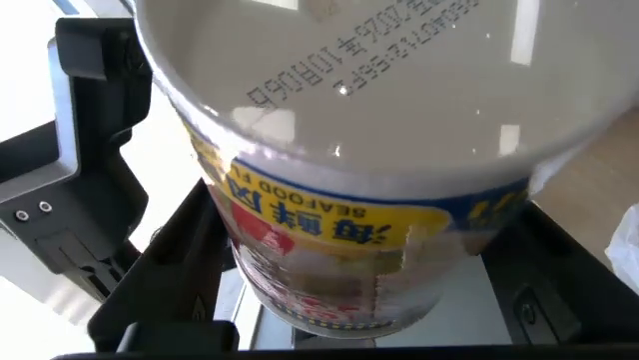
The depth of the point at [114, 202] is 0.230 metres.
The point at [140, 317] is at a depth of 0.069 metres.
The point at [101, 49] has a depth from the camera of 0.159 metres.
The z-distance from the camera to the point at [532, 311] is 0.080 metres.
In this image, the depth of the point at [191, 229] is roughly 0.095 metres.
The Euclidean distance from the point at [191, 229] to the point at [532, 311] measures 0.093 metres.
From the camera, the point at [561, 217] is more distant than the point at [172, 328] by 0.500 metres.
